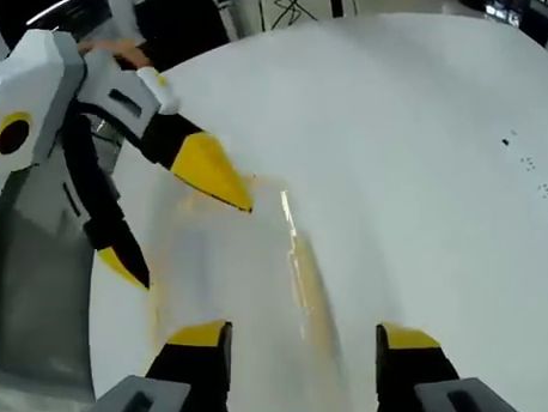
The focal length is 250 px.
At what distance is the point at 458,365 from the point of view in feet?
0.440

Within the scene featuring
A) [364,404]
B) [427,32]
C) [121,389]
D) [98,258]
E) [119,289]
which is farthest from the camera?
[427,32]

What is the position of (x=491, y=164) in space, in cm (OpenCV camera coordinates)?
(25.0, -5.2, 21.2)

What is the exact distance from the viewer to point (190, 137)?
11.3cm

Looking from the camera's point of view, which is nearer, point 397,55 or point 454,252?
point 454,252

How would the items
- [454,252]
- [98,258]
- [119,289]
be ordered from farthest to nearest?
1. [98,258]
2. [119,289]
3. [454,252]

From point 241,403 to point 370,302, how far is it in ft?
0.470

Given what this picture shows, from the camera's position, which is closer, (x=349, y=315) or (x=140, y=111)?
(x=140, y=111)

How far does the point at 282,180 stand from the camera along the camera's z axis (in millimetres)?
272

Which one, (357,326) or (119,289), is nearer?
(357,326)

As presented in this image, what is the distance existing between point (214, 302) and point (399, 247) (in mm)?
177

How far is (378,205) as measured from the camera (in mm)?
228

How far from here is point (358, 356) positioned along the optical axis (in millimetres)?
167

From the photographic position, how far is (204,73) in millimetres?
476

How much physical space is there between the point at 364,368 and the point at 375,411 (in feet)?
0.134

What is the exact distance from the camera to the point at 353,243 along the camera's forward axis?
0.217m

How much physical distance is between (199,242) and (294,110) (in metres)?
0.210

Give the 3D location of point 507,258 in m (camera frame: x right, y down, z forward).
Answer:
(0.221, 0.048, 0.160)

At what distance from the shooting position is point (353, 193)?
9.52 inches

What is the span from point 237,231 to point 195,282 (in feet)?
0.221

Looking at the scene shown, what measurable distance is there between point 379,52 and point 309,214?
0.353 metres

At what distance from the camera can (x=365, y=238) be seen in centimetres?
21.6

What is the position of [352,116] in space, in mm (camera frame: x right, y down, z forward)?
(97, -114, 296)
